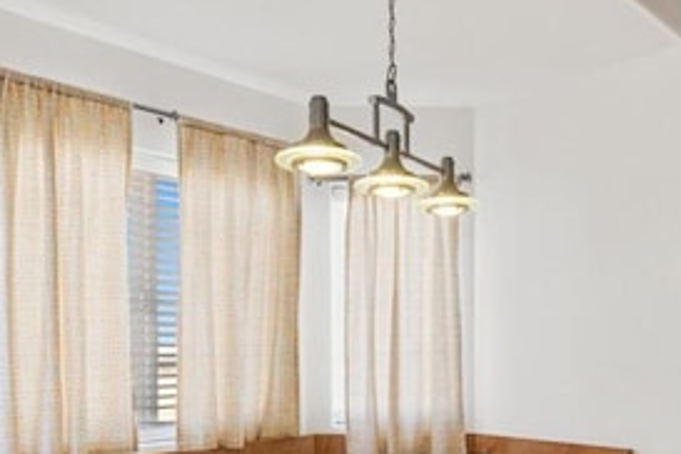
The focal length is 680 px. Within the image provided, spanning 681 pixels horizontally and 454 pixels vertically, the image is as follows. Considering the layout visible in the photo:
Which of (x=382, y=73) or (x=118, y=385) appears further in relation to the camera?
(x=382, y=73)

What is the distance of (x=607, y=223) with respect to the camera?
294 cm

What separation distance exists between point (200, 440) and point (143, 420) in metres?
0.30

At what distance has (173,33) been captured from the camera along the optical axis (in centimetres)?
304

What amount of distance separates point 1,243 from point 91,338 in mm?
454

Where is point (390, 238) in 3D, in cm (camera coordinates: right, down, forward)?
(27, 8, 343)

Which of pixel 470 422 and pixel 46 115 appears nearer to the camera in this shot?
pixel 46 115

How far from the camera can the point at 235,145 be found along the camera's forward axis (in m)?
3.30

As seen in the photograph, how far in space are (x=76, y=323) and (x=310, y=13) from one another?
148 cm

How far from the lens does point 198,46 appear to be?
316 cm

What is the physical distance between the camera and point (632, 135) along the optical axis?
9.57ft

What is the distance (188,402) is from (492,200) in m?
1.76

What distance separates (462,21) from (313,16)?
1.89 feet

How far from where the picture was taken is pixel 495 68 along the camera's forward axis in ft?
10.3

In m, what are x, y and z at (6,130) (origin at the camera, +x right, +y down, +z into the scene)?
(-1.18, -0.31, 2.70)

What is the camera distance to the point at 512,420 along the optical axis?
10.4 ft

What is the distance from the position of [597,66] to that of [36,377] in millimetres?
2625

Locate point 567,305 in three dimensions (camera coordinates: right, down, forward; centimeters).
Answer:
(106, 37, 303)

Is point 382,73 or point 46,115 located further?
point 382,73

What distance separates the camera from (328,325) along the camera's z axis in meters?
3.61

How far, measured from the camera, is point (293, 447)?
127 inches
